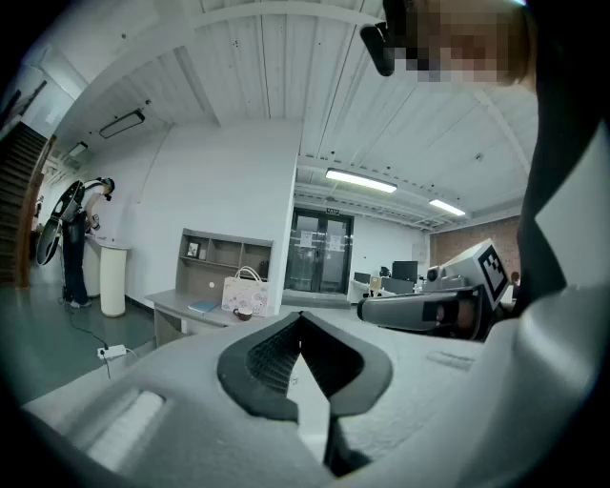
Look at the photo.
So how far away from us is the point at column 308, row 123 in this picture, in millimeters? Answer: 1587 mm
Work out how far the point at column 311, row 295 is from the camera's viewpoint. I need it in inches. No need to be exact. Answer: 151 in
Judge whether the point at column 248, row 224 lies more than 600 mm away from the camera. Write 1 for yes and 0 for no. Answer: 1
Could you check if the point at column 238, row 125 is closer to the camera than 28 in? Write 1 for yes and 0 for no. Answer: 0
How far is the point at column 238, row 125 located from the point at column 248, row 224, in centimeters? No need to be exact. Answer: 140 cm
